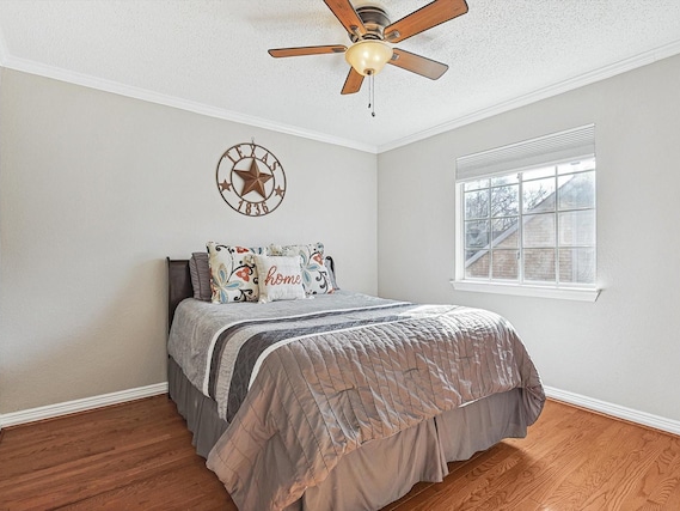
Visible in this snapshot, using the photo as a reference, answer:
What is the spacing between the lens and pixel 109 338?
2869 millimetres

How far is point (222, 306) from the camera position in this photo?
8.48ft

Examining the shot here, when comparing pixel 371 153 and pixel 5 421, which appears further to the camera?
pixel 371 153

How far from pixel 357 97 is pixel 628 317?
2525 millimetres

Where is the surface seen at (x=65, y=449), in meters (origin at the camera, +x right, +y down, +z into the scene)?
(-1.56, 1.10, 2.19)

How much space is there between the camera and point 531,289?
2.96m

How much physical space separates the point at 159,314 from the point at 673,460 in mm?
3480

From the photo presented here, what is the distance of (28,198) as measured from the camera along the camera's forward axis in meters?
2.57

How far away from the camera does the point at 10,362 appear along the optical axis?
8.25 ft

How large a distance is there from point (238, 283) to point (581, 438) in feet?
8.07

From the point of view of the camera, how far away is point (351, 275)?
4263 mm

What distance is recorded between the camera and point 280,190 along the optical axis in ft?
12.2

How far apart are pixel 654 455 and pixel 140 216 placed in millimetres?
3686

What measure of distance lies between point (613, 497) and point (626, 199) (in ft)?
5.92

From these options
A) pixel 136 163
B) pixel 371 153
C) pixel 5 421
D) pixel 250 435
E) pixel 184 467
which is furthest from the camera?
pixel 371 153

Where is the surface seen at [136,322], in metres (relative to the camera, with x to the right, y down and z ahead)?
(-1.57, 0.52, 2.98)

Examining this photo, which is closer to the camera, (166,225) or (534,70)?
(534,70)

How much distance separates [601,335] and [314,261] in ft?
7.37

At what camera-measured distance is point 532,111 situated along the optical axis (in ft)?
9.79

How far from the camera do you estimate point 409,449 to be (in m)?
1.69

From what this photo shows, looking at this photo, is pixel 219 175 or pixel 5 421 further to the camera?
pixel 219 175

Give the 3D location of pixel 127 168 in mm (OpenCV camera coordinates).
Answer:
(-1616, -663, 2930)

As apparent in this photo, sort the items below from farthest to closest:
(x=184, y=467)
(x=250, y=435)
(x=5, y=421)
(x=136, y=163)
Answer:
(x=136, y=163) → (x=5, y=421) → (x=184, y=467) → (x=250, y=435)
